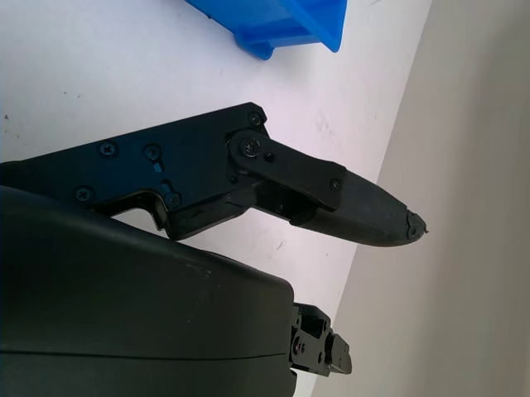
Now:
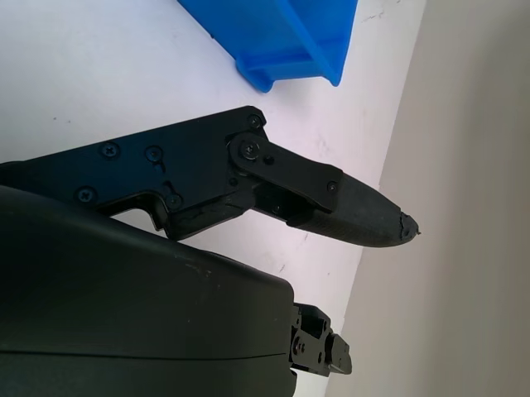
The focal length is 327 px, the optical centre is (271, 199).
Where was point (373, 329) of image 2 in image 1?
[369, 313]
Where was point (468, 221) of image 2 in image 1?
[469, 208]
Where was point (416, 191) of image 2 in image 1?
[419, 177]
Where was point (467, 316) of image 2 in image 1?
[463, 302]
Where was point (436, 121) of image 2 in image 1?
[442, 106]
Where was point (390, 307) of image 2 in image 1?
[387, 291]
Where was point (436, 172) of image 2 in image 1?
[440, 158]
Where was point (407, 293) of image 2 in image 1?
[405, 278]
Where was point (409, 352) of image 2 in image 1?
[404, 336]
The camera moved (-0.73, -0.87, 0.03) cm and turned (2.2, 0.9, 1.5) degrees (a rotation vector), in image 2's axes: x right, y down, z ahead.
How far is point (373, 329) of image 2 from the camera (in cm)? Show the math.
Match in image 1: (369, 313)
Lens distortion: small
With the camera's turn undone = (369, 313) rotated by (-2.2, -0.9, -1.5) degrees = (368, 324)
Disparity in x = 368 - 373 = -5 px, too small to triangulate
Depth ≈ 48.5 cm
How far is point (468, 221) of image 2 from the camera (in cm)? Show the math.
Match in image 1: (469, 208)
Lens distortion: small
With the camera's turn undone = (469, 208) rotated by (-2.2, -0.9, -1.5) degrees = (463, 215)
Disparity in y = 215 - 221 = -6 px, too small to triangulate
Depth ≈ 48.9 cm
